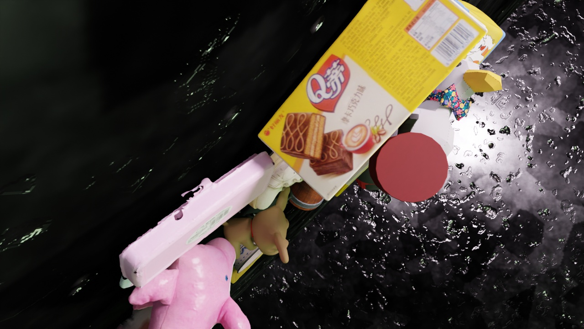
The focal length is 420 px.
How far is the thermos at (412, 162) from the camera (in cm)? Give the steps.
Edges: (368, 168), (448, 168)
True size across the line of sight: about 10.4 cm
Size in the image = 448 - 368 = 80 px
Depth = focal length * true size / size in the image = 420 * 10.4 / 80 = 54.6 cm
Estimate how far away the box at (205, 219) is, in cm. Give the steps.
Edges: (119, 282), (272, 160)
True size across the line of sight: about 23.0 cm
Size in the image = sqrt((272 - 119)^2 + (282 - 160)^2) = 196 px
Depth = focal length * true size / size in the image = 420 * 23.0 / 196 = 49.3 cm
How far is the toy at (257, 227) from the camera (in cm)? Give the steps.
Edges: (286, 187), (286, 263)
True size across the line of sight: about 11.8 cm
Size in the image = 263 - 187 = 76 px
Depth = focal length * true size / size in the image = 420 * 11.8 / 76 = 65.2 cm
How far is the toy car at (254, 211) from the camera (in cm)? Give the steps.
Edges: (236, 217), (289, 188)
True size across the line of sight: about 10.7 cm
Size in the image = sqrt((289 - 236)^2 + (217 - 188)^2) = 60 px
Depth = focal length * true size / size in the image = 420 * 10.7 / 60 = 74.9 cm
